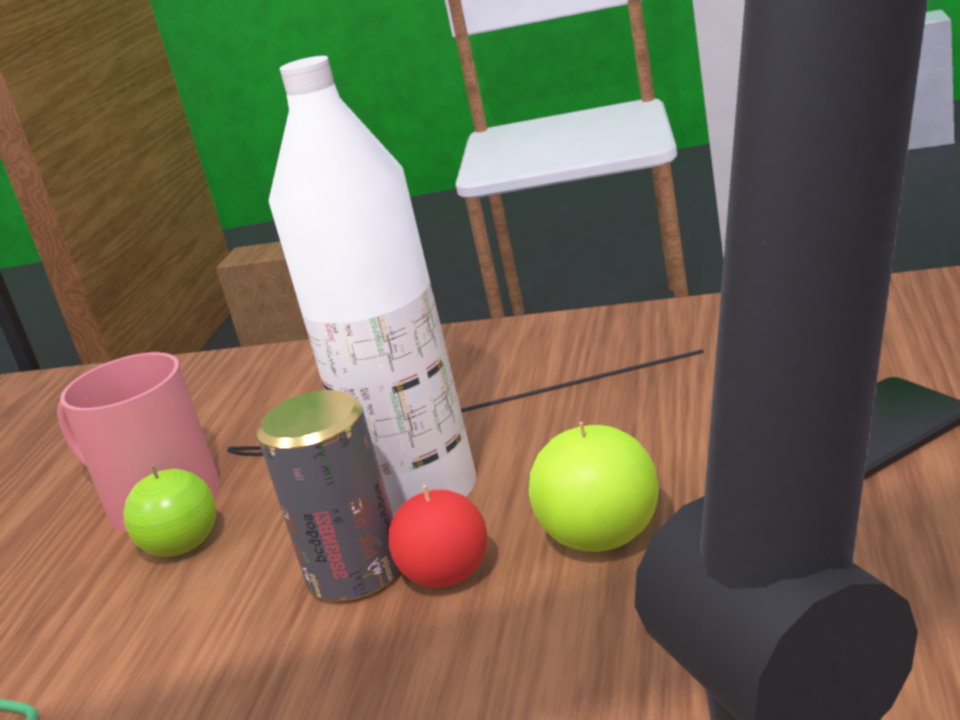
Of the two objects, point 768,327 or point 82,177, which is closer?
point 768,327

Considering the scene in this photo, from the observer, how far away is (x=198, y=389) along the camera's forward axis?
3.542ft

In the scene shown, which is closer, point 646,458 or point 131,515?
point 646,458

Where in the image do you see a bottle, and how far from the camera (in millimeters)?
[366, 286], 728 millimeters

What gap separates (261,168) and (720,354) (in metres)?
3.667

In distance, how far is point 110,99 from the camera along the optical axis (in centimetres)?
272.4

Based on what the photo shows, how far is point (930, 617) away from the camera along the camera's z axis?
0.616m

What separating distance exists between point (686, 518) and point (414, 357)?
0.379 m

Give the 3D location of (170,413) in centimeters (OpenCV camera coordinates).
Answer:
(-22.5, 3.9, 84.4)

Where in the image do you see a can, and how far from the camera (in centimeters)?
(330, 493), 69.5 centimeters

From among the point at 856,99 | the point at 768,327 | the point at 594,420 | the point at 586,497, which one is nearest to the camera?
the point at 856,99

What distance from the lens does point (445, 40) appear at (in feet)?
11.976

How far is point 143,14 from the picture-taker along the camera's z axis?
9.567ft

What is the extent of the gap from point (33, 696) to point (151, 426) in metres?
0.204

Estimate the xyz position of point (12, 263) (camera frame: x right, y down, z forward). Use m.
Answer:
(-1.653, -0.341, 4.096)

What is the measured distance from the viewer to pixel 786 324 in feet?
1.094

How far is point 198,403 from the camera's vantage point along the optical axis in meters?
1.051

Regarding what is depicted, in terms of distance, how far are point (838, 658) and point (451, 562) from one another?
36.3 cm

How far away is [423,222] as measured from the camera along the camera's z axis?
360.9 cm
